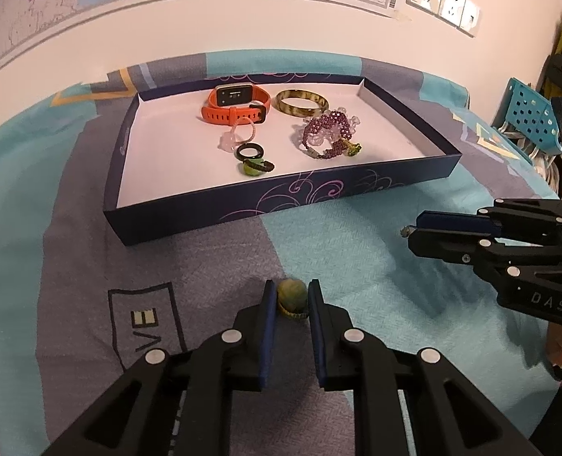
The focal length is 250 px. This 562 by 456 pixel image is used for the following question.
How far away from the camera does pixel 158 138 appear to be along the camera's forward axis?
0.205 metres

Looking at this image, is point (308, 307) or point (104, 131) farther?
point (104, 131)

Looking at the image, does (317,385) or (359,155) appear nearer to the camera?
(317,385)

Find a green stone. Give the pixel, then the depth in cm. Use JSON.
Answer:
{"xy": [291, 295], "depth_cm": 12.0}

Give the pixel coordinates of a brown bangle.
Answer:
[301, 102]

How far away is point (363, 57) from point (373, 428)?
0.474 m

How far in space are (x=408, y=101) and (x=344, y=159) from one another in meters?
0.239

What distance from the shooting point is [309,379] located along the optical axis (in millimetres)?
103

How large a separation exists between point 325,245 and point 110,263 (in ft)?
0.441

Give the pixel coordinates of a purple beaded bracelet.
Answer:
[329, 133]

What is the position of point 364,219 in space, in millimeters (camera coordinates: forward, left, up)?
(168, -58, 6)

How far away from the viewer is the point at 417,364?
0.062 meters

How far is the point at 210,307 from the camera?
122 millimetres

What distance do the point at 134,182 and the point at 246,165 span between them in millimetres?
88

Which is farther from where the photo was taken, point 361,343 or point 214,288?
point 214,288

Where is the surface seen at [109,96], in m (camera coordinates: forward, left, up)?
(0.251, 0.240, 0.180)

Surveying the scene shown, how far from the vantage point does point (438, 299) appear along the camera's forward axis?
5.24 inches

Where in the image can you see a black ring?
[250, 152]

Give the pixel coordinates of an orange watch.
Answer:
(235,104)

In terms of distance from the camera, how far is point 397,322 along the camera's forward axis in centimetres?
12.4

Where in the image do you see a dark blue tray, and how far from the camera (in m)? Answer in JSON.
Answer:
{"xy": [247, 210], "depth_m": 0.153}

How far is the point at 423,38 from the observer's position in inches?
13.15

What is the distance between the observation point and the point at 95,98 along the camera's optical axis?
0.243 meters
